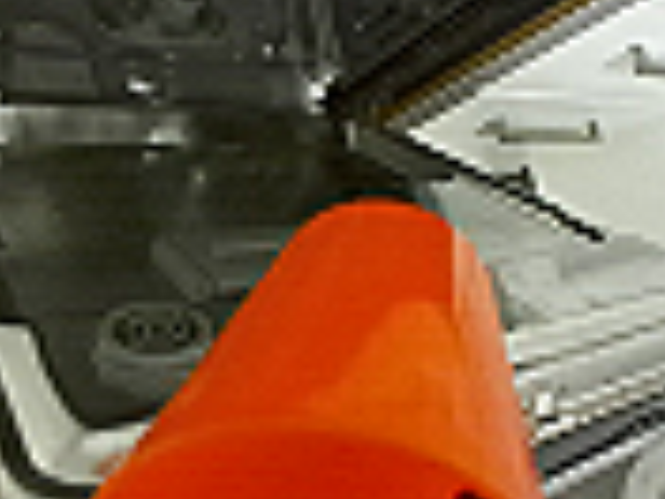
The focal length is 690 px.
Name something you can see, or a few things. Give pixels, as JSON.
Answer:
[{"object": "open dishwasher", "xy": [139, 223]}]

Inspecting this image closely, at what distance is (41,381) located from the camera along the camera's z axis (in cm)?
31.7

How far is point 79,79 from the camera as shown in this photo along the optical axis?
34.52 inches

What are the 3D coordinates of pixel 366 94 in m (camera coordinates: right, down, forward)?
(0.051, -0.228, 0.995)

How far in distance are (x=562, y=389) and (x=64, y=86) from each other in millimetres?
710

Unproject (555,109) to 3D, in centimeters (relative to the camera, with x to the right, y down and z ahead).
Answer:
(34.1, -21.4, 101.3)

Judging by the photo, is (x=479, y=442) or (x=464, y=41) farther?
(x=464, y=41)

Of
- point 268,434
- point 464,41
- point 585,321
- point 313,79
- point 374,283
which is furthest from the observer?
point 313,79

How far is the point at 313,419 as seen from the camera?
0.339 ft

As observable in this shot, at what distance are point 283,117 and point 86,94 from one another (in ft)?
0.855

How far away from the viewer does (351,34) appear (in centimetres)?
99.9

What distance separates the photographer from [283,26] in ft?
3.492

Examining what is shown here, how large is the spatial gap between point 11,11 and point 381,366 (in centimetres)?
88.9

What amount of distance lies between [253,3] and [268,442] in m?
1.029

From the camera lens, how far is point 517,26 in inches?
30.70

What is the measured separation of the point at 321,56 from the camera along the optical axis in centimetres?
105.0

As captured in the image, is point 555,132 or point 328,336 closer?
point 328,336

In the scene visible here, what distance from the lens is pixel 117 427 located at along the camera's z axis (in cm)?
29.8
